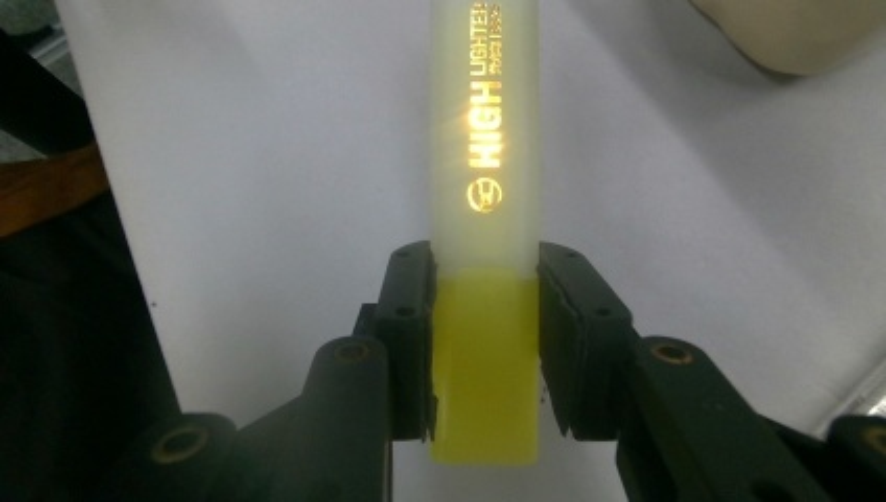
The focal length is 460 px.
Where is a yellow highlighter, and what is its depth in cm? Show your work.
Location: (483, 78)
Opposite edges: (433, 232), (538, 232)
Size in pixels = 538 - 433 = 105 px
Physical size ≈ 1.9 cm
Depth = focal length · physical size / size in pixels = 460 · 1.9 / 105 = 8.3 cm
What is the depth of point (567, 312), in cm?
7.2
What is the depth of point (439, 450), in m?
0.080
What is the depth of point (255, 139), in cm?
16.8
